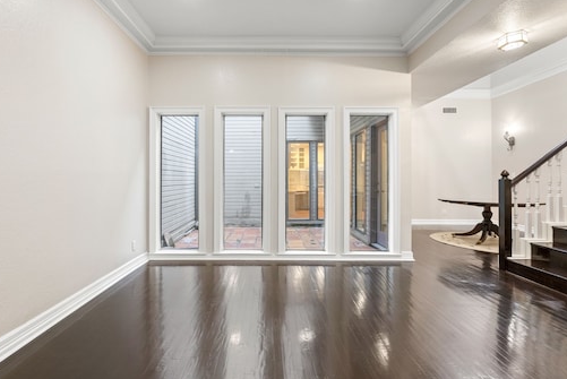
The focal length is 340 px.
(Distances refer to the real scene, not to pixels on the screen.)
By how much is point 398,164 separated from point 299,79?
1958mm

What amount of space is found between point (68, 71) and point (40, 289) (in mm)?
1885

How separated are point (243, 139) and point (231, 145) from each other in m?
0.21

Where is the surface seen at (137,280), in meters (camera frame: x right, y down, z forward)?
(-1.77, 1.09, 4.10)

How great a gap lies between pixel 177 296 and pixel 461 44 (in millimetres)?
4334

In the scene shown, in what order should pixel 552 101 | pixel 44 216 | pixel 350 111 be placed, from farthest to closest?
pixel 552 101
pixel 350 111
pixel 44 216

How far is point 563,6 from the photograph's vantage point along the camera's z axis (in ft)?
10.7

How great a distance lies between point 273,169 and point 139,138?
1956mm

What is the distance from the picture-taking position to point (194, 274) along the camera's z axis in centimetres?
438

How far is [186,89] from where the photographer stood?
198 inches

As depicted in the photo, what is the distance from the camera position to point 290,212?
5328 mm

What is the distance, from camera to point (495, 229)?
6591 mm

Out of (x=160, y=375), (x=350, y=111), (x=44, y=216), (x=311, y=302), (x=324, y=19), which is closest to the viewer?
(x=160, y=375)

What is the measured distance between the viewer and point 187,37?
4805mm

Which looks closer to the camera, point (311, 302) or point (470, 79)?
point (311, 302)

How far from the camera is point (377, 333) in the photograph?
108 inches

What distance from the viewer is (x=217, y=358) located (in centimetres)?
232

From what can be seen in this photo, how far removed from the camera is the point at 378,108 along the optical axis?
513 centimetres

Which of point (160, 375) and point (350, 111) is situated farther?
point (350, 111)

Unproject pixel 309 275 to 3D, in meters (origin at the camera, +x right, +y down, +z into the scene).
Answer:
(0.33, 1.10, 4.41)

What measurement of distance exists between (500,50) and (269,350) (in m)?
4.30

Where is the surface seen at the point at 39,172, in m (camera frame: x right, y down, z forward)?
(-1.93, -0.14, 2.63)

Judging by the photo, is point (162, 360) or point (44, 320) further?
point (44, 320)
